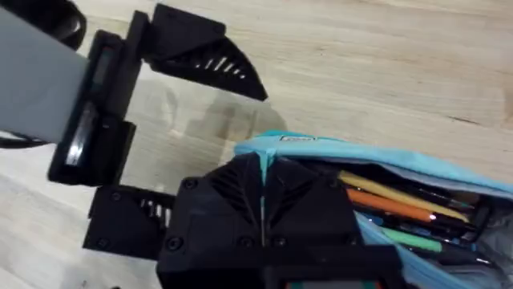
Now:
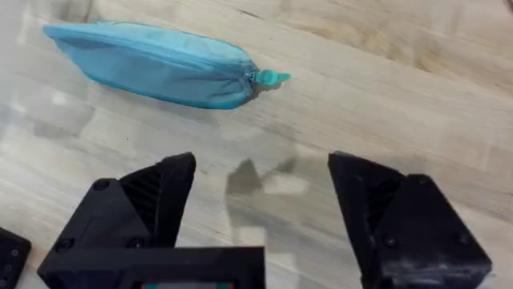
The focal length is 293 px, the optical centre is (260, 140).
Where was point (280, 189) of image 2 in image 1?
out of view
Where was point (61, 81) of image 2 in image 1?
hidden
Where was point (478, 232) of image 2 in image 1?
out of view
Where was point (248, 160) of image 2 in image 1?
out of view
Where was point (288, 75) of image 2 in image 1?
out of view
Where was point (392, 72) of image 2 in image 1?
out of view
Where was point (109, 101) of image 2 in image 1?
hidden
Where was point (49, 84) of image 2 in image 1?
hidden
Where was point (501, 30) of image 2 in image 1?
out of view
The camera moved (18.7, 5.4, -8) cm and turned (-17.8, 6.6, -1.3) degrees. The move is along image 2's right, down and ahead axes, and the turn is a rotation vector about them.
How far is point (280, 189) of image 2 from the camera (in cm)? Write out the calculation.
Match in image 1: out of view, so can't triangulate
Depth by eye: about 35.9 cm
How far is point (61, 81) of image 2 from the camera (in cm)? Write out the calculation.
Match in image 1: hidden, so can't triangulate
Depth by eye: about 39.6 cm
